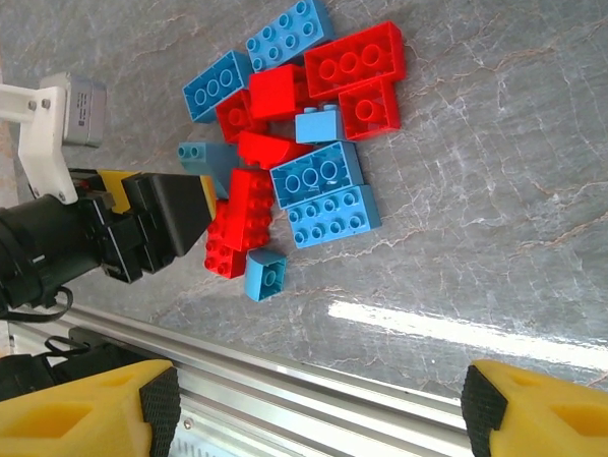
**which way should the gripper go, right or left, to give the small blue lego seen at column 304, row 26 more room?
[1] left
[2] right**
[2] right

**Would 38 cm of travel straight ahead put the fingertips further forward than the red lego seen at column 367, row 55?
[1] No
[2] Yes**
[2] Yes

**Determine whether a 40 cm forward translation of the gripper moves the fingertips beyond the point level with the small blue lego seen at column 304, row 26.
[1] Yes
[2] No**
[1] Yes

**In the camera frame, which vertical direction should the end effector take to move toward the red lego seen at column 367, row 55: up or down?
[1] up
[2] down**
[1] up

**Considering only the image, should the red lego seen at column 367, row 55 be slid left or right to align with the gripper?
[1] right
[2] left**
[2] left

